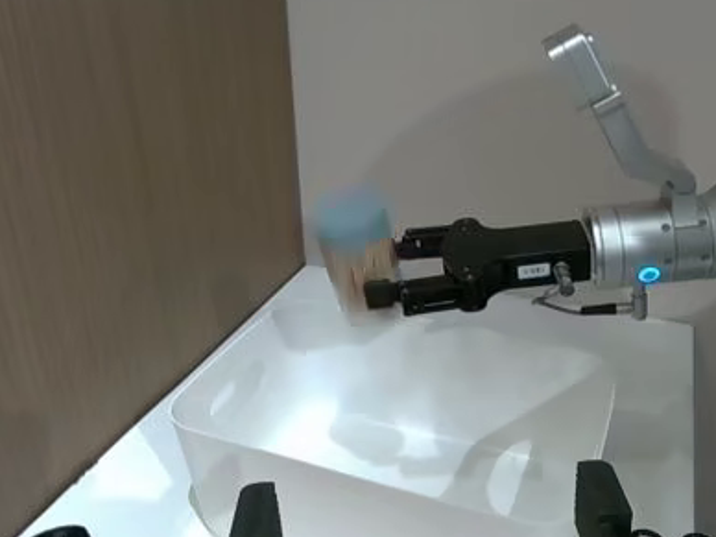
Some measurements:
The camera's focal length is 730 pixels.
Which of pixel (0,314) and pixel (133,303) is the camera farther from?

pixel (133,303)

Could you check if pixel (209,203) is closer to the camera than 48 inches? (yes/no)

yes

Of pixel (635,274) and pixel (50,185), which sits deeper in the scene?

pixel (50,185)

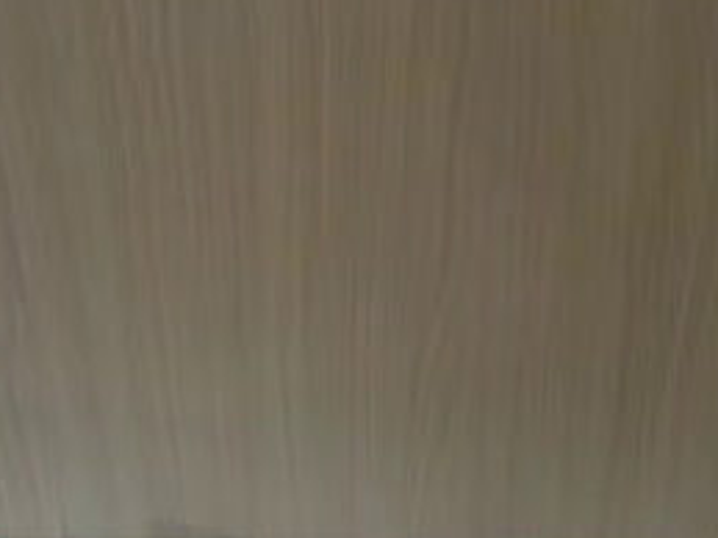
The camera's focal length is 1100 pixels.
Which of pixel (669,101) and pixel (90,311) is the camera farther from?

pixel (90,311)

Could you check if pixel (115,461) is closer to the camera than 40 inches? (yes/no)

yes

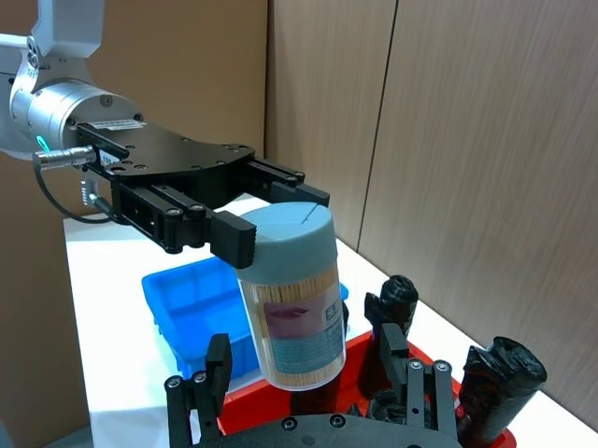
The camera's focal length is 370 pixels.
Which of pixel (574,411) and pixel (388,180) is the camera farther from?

pixel (388,180)

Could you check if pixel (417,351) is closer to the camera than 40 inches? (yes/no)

yes

